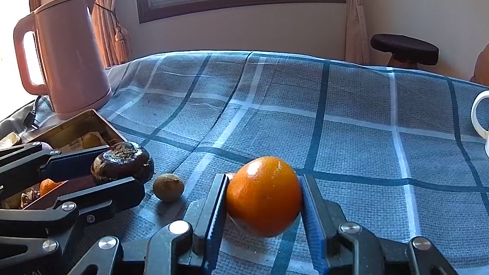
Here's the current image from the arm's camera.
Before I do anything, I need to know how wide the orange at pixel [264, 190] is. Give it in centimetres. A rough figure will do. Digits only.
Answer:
3
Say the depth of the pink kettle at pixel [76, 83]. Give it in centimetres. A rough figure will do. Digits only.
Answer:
35
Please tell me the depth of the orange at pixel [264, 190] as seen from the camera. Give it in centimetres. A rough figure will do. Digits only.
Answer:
10
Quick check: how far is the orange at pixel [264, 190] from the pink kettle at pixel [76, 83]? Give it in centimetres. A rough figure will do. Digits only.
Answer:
44
